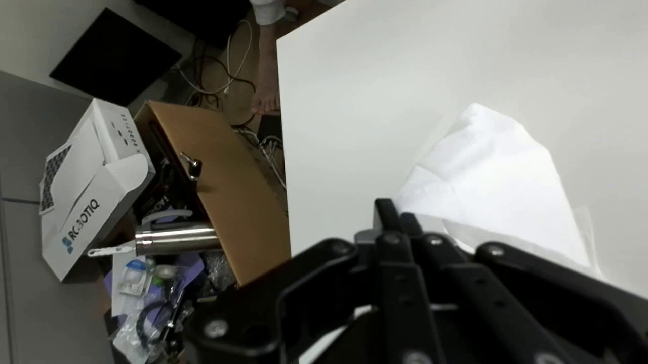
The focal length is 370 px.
Prompt: Is point (499, 80) nearer the camera than point (19, 192) is? True or false?
Response: true

Prompt: Quick one: depth of point (243, 259)?
Response: ~35.5 inches

Prompt: how far is point (342, 30) from point (144, 286) in real life
Response: ~36.6 inches

Prompt: how far away is point (144, 286) from the camera in this shot
Response: ~41.6 inches

Prompt: Range to point (14, 89)?
Response: ~61.3 inches

